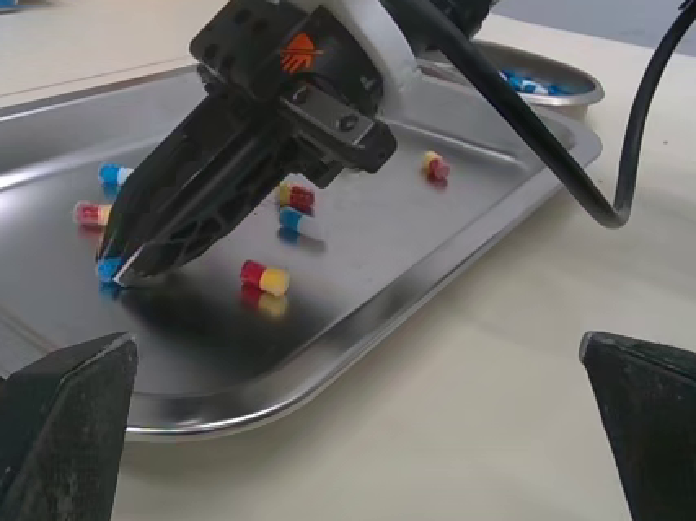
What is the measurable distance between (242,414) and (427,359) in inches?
3.01

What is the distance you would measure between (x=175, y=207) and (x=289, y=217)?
71 millimetres

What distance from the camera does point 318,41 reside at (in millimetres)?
175

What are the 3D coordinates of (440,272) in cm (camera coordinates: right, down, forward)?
(2.8, 0.4, 19.9)

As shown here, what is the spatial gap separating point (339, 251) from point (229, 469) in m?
0.115

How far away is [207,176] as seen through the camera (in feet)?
0.620

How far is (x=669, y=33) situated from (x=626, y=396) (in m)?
0.186

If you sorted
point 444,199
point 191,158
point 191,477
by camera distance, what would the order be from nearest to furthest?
point 191,477 < point 191,158 < point 444,199

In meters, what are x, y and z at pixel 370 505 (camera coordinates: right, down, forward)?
(0.005, 0.057, 0.147)

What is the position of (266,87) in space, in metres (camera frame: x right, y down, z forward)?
(-0.022, -0.047, 0.176)

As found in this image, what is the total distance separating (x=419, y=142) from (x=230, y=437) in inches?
9.38

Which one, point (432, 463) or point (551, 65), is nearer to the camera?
point (432, 463)

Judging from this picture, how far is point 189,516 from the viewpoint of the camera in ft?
0.450

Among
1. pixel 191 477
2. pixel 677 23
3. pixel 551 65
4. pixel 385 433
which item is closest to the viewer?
pixel 191 477

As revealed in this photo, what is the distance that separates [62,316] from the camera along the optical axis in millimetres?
193

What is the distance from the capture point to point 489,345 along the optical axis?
8.10 inches

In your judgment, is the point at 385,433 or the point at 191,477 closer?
the point at 191,477

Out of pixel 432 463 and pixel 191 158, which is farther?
pixel 191 158

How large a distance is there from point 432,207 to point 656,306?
99mm

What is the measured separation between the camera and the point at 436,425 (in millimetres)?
172

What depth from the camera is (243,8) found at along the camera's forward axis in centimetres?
18.6

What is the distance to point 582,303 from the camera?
23.3 cm

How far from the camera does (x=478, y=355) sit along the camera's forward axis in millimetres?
201
